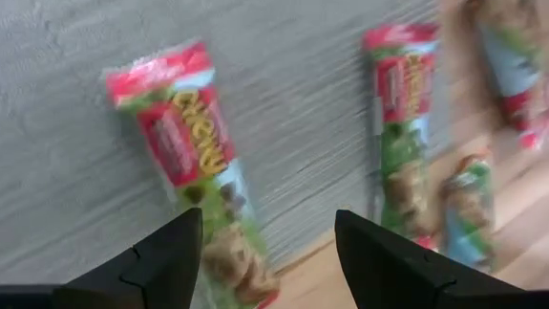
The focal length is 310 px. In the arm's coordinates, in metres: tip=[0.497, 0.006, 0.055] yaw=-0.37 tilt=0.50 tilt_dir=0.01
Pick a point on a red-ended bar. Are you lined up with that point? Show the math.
Red-ended bar: pixel (198, 169)
Going straight down, the gripper lands at: (251, 213)
Error right in the picture ≈ -0.022 m
Error up in the picture ≈ 0.019 m
Picture right, in the arm's axes = (cos(yaw), sin(yaw)) = (cos(-0.37), sin(-0.37)) = (0.932, -0.362)
Picture up, in the arm's axes = (-sin(yaw), cos(yaw)) = (0.362, 0.932)
Move = error right · picture right + error up · picture up = -0.022 · (0.932, -0.362) + 0.019 · (0.362, 0.932) = (-0.014, 0.026) m
Goal = tip + move = (0.497, 0.006) + (-0.014, 0.026) = (0.483, 0.032) m
Length of the move = √((-0.014)² + 0.026²) = 0.030 m
Lined up (within 0.02 m)? 0.030 ≥ 0.02, so no
